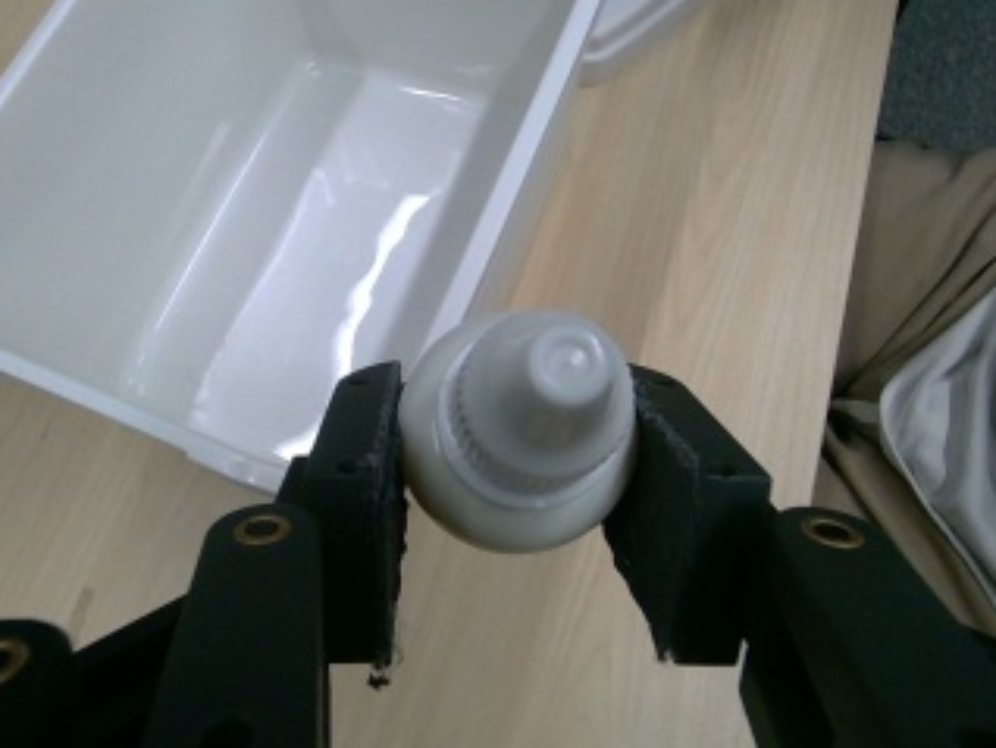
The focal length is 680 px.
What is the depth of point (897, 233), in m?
0.406
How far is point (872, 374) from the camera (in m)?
0.406
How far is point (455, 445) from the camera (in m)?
0.087
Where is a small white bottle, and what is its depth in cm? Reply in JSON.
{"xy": [521, 427], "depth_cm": 7.9}
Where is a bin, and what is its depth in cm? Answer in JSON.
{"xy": [95, 295], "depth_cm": 30.1}
